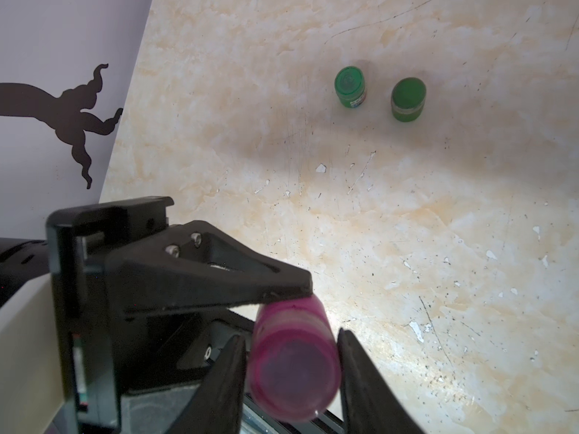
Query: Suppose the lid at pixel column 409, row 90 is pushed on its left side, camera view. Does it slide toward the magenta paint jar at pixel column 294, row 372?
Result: no
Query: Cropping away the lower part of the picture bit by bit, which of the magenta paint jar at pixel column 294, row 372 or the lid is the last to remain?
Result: the lid
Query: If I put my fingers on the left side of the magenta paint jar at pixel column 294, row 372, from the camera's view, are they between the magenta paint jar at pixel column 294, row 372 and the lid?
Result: no
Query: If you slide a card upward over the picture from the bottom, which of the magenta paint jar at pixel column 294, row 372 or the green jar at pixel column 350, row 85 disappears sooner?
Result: the magenta paint jar
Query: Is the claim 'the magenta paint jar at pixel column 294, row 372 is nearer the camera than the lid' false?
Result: no
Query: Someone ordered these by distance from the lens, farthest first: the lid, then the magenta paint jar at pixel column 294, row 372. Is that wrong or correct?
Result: correct
